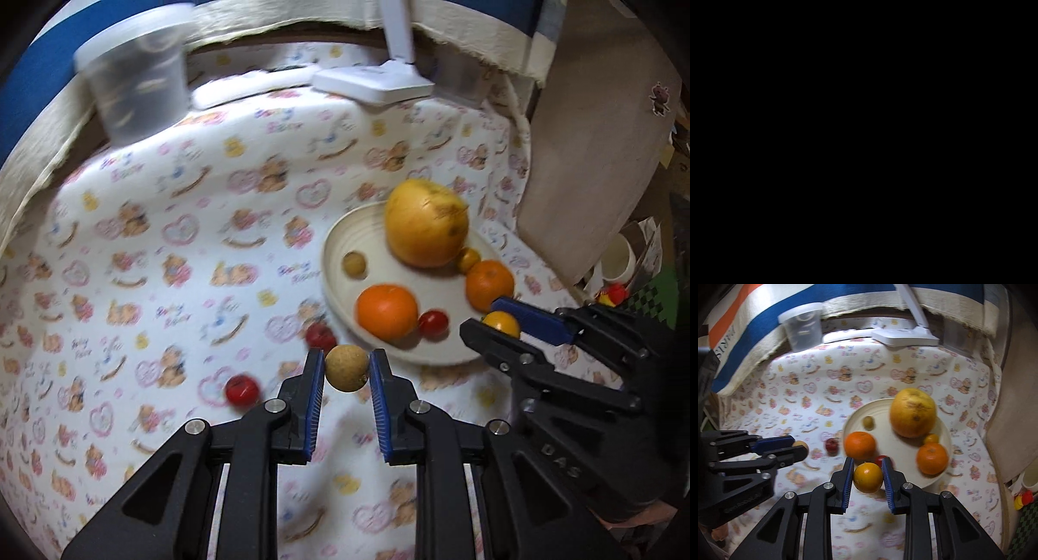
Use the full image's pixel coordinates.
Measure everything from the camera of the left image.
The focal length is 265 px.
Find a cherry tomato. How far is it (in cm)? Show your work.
Position in the image: (433, 324)
Edge pixels: (431, 340), (434, 309)
Size in the image = √((434 − 431)² + (340 − 309)²) = 31 px
Actual size ≈ 2.6 cm
Depth = focal length × actual size ÷ size in the image = 265 × 2.6 ÷ 31 = 22.2 cm
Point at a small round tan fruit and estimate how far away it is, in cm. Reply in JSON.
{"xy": [346, 368], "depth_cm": 12.1}
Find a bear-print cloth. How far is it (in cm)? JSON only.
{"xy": [172, 241], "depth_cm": 20.7}
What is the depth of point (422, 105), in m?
0.214
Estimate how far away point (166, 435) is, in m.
0.147
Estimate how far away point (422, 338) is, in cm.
21.4
